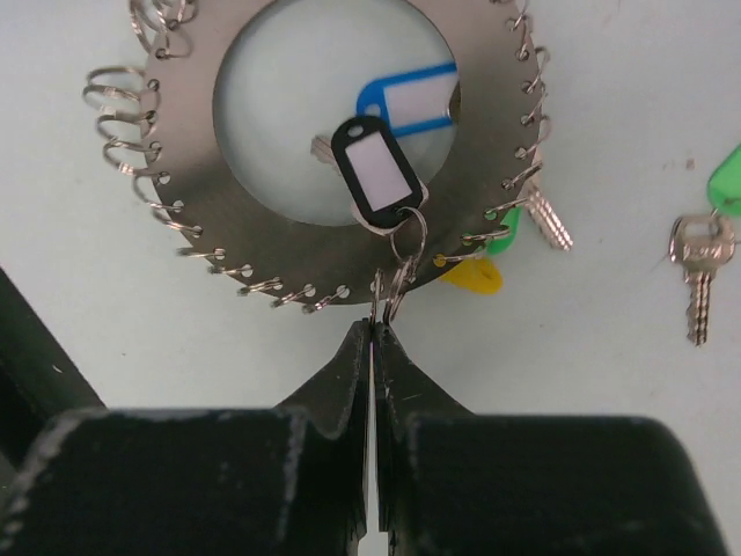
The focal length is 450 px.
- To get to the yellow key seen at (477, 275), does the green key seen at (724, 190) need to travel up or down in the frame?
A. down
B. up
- A. down
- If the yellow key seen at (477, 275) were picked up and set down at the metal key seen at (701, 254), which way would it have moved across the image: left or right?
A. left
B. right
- B. right
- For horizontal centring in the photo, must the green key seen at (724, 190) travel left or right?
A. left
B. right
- A. left
